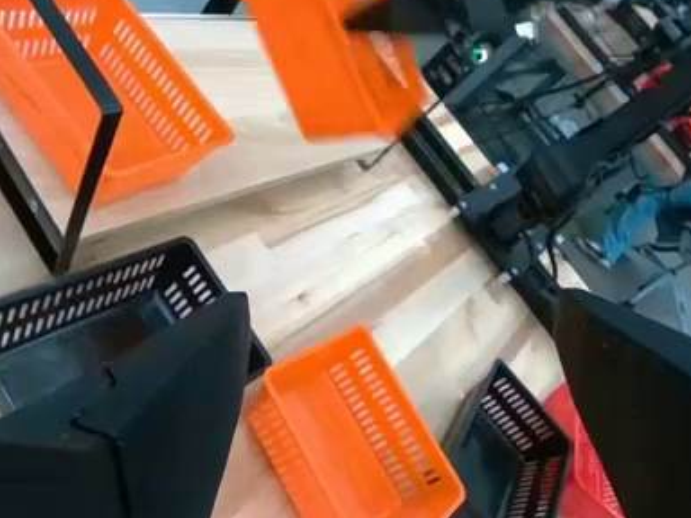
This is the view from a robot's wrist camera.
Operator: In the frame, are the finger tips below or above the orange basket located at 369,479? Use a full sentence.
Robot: The finger tips appear above the orange basket located at 369,479 in the frame.
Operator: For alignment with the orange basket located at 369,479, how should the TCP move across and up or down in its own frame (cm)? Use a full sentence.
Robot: To center the orange basket located at 369,479 on the tool axis, the gripper moves 0.5 centimetres right and 29.9 centimetres down.
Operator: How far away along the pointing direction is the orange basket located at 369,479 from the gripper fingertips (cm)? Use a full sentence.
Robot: The remaining forward travel before the fingers are even with the orange basket located at 369,479 is 26.7 centimetres.
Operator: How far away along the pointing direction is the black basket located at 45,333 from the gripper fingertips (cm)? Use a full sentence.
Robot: The remaining forward travel before the fingers are even with the black basket located at 45,333 is 22.1 centimetres.
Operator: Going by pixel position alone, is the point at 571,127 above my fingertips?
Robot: Yes.
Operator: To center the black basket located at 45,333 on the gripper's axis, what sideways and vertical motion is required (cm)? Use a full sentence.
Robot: In gripper coordinates, pointing the fingers straight at the black basket located at 45,333 calls for a shift of 20.3 centimetres left and 13.9 centimetres down.
